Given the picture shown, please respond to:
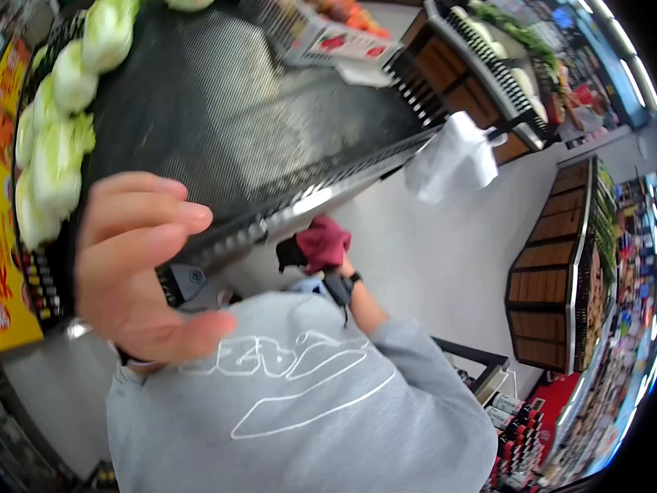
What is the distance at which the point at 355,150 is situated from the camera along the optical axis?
2.119 feet

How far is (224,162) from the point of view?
50.6 cm

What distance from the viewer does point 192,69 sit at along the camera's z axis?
1.354 ft

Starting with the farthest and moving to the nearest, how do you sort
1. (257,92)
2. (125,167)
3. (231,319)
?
(257,92) → (125,167) → (231,319)

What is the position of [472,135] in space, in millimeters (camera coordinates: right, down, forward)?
(386, -280, 534)

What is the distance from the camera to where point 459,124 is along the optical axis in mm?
546

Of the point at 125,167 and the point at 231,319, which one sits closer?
the point at 231,319

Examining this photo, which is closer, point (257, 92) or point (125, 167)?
point (125, 167)

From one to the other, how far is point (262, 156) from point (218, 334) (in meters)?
0.41

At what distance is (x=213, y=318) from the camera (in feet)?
1.04

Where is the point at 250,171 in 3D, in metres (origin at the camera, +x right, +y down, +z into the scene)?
(-0.176, -0.171, 0.540)

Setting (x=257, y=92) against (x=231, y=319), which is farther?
(x=257, y=92)

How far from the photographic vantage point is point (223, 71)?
1.464 feet

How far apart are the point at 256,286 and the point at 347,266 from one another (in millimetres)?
897

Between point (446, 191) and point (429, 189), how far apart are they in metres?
0.05

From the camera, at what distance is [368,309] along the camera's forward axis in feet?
1.54

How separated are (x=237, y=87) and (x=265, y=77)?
73 mm

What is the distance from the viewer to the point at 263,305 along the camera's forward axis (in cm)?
37.0

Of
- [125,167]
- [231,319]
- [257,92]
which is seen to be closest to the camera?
[231,319]

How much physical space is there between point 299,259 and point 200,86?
1.547ft

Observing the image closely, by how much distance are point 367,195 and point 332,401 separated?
134.8 centimetres

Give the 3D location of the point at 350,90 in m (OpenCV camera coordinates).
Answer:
(0.074, -0.430, 0.606)

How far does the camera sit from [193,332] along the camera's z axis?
27.8 cm
